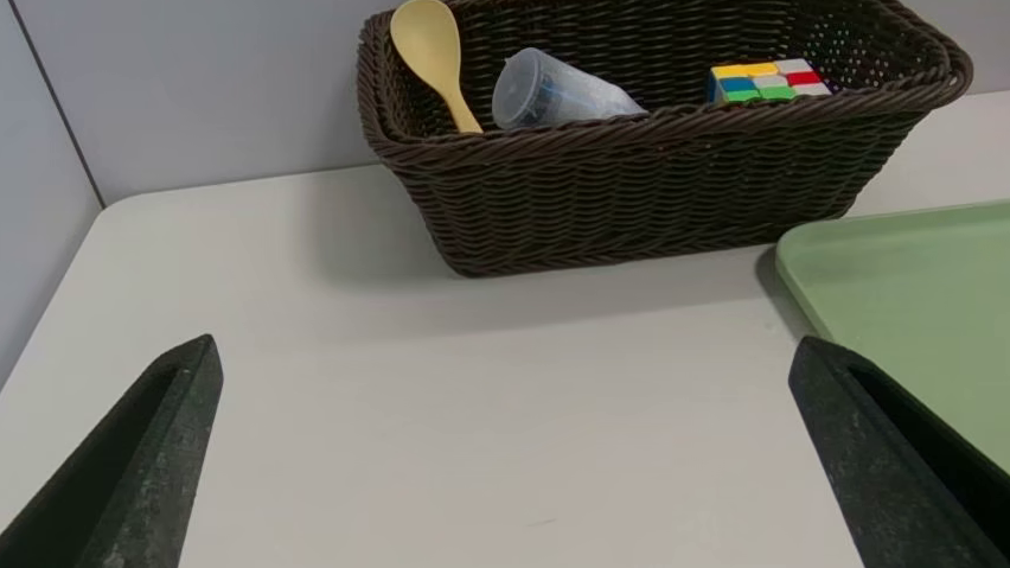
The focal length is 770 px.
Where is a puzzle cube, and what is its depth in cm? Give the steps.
Location: (773, 80)
Edges: (709, 85), (819, 77)
Size in the image = √((819 − 709)² + (85 − 77)²) = 110 px
Physical size ≈ 6.0 cm
Distance from the camera = focal length × physical size ÷ size in the image = 770 × 6.0 ÷ 110 = 42.0 cm
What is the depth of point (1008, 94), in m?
0.54
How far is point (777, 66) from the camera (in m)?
0.45
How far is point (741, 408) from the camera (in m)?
0.35
